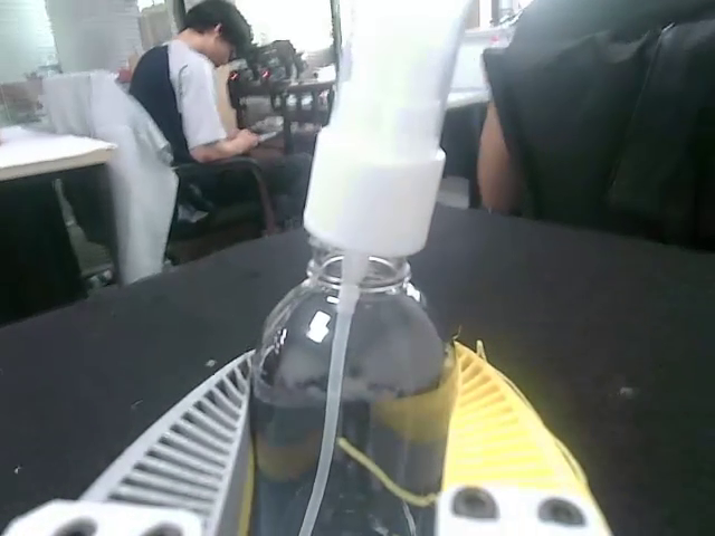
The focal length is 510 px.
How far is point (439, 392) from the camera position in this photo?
0.326 feet

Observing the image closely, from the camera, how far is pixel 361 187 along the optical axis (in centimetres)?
8.6

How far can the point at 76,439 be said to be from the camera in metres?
0.24

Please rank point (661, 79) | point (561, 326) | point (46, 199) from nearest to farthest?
point (561, 326) → point (661, 79) → point (46, 199)

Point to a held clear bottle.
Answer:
(348,424)

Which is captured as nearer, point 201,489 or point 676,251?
point 201,489

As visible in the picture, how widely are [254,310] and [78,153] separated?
0.72 m

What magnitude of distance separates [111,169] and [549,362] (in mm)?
1037

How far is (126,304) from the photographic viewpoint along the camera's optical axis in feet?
1.21

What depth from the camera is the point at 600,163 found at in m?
0.57

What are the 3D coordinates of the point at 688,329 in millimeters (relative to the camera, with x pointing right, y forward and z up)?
(197, 292, -39)

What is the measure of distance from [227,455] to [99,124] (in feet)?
3.68

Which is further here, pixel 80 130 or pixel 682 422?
pixel 80 130

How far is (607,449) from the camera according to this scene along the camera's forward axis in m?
0.21

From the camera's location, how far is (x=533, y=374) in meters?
0.26

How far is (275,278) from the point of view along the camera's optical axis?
398mm

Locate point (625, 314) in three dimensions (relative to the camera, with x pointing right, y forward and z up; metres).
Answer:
(0.170, 0.309, -0.032)

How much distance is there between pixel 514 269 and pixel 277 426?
0.31 metres
